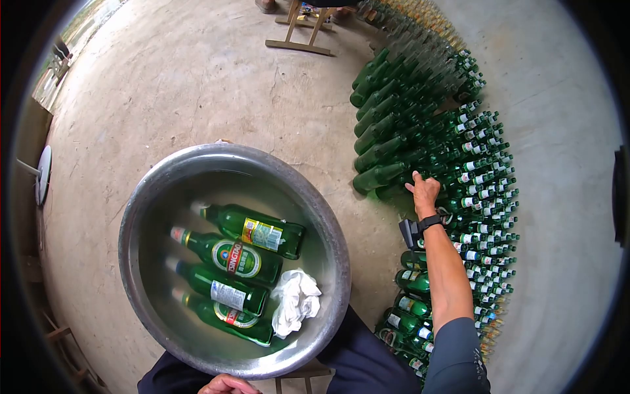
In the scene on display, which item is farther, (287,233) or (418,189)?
(418,189)

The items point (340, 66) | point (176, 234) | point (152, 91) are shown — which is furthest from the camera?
point (340, 66)

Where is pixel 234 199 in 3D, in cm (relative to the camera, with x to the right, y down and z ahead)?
(-18.3, 0.4, 39.9)

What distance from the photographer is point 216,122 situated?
1.994 feet

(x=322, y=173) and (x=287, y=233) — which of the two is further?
(x=322, y=173)

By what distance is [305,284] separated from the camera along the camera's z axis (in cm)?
35.4

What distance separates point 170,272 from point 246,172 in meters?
0.27

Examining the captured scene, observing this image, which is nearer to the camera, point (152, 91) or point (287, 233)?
point (287, 233)

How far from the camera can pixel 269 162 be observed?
0.32 meters

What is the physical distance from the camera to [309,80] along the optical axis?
2.399ft

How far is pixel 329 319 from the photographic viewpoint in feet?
1.06

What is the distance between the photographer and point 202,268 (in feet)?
1.08

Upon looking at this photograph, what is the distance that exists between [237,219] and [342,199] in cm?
40.6

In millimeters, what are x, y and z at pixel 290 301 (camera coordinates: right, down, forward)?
(-58, 197, 343)

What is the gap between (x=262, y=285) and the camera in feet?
1.17

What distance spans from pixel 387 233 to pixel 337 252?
1.474 ft

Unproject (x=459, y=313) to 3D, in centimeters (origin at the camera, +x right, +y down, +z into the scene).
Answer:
(21.5, 18.1, 22.0)

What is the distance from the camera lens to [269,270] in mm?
359

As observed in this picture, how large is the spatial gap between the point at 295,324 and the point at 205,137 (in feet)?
2.07

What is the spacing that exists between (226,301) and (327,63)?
948 mm

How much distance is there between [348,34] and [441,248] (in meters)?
1.13

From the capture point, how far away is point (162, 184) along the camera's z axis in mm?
289

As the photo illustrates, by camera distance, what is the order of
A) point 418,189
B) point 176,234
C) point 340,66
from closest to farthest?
point 176,234, point 418,189, point 340,66
